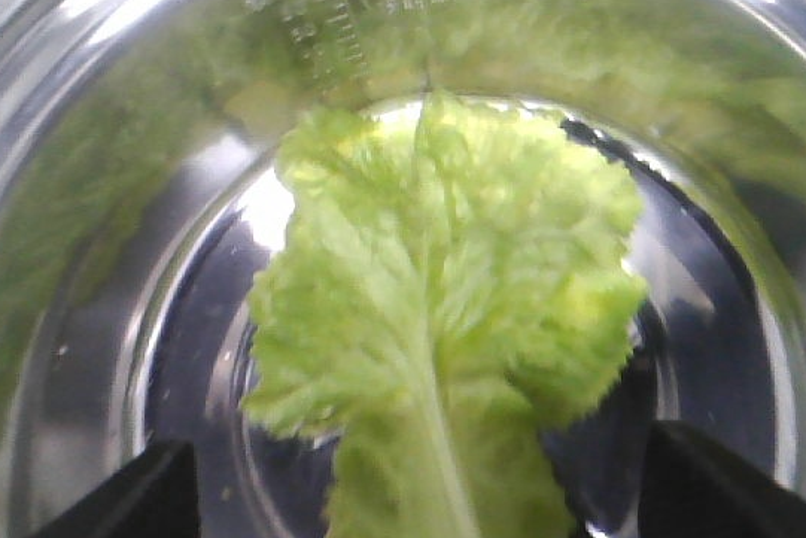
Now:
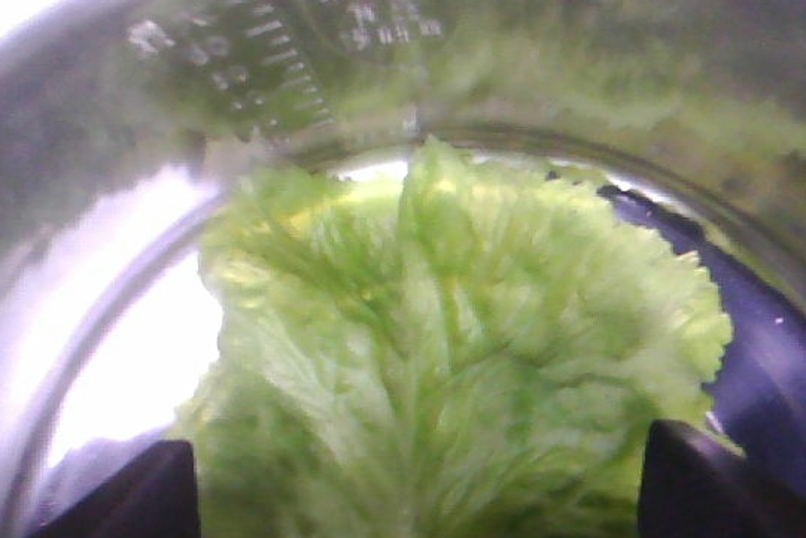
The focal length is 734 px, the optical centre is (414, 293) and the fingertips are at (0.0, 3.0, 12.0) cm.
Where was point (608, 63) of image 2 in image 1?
[571, 35]
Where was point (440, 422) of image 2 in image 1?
[444, 270]
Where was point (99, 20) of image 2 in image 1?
out of view
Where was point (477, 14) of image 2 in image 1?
out of view
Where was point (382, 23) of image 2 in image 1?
out of view
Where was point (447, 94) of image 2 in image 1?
[449, 55]
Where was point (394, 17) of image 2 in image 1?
out of view
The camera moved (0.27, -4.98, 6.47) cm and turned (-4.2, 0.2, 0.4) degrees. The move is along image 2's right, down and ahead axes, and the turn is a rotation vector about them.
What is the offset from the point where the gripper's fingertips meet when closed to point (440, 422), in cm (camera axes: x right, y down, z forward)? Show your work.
Match in image 1: (444, 270)
Lens distortion: small
Corrected for the turn = (444, 270) rotated by (4.2, -0.2, -0.4) degrees = (441, 216)
Shift in y = 216 - 422 = -206 px
Pixels from centre = 216 - 293 = -77 px
Depth = (focal length · move down - pixels from centre · move ahead) / shift = (734 · (-4.98) - (-77) · 6.47) / (-206) = (-3655.32 - (-498.19)) / (-206) = -3157.13 / (-206) = 15.3 cm
Right of the camera = (x - centre x) · depth / focal length = (440 - 414) · 15.3 / 734 = 0.5 cm
Down from the camera = (y - centre y) · depth / focal length = (422 - 293) · 15.3 / 734 = 2.7 cm
From the fingertips = (right, down, depth) - fingertips = (0.5, 2.7, 15.3) - (0.0, 3.0, 12.0) = (0.5, -0.3, 3.3) cm
Would closing now pinch that exact spot? no
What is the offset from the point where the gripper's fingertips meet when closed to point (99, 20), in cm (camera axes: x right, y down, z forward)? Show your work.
Match in image 1: out of view, so can't triangulate
Depth ≈ 12.9 cm
Right of the camera = (x - centre x) · depth / focal length = (99 - 414) · 12.9 / 734 = -5.5 cm
Down from the camera = (y - centre y) · depth / focal length = (20 - 293) · 12.9 / 734 = -4.8 cm
From the fingertips = (right, down, depth) - fingertips = (-5.5, -4.8, 12.9) - (0.0, 3.0, 12.0) = (-5.5, -7.8, 0.9) cm
Would closing now pinch that exact spot? no
